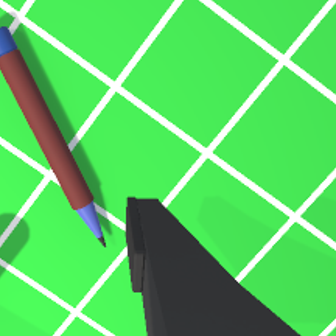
[INFO] the surface at (80,117) depth (from camera): 8.0in
[INFO] the surface at (133,86) camera range: 8.0in
[INFO] est. distance the surface at (22,198) to the marker at (44,126): 1.8in
[INFO] the marker at (44,126) z-depth: 7.5in
